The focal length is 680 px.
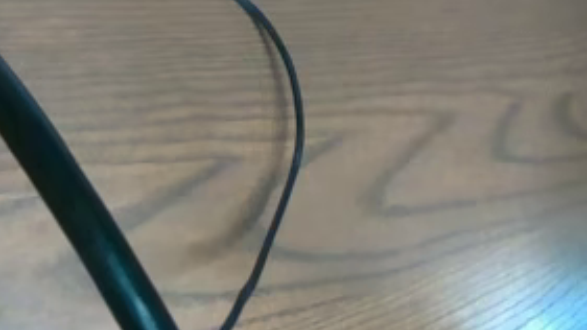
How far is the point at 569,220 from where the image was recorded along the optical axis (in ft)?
1.88

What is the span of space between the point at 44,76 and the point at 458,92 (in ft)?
1.01

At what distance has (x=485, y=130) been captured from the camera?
20.62 inches

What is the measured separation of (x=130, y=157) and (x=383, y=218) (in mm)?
177

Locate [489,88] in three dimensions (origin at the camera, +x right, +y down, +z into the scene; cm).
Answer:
(14.7, -5.8, 53.4)

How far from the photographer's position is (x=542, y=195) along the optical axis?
55.3 cm

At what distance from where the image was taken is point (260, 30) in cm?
40.4

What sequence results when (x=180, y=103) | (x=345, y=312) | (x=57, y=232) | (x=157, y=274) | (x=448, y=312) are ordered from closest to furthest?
(x=57, y=232) → (x=157, y=274) → (x=180, y=103) → (x=345, y=312) → (x=448, y=312)

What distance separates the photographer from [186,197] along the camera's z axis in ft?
1.17

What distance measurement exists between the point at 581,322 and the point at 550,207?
9.2 centimetres

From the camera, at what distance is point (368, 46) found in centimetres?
45.9

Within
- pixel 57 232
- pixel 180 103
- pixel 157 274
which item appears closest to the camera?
pixel 57 232

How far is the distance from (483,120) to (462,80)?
34 millimetres

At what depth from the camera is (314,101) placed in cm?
42.3

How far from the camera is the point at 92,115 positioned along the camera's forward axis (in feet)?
1.08

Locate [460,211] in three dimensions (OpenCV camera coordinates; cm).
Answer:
(11.4, 3.2, 49.0)

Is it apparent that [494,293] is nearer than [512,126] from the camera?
Yes

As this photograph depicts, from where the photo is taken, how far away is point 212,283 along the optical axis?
1.175ft

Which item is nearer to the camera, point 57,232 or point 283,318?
point 57,232

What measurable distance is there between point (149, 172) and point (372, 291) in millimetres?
165

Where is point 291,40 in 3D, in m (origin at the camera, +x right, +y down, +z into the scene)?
(-0.002, -0.077, 0.418)

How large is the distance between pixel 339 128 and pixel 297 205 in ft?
0.20

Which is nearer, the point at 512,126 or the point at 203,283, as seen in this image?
the point at 203,283
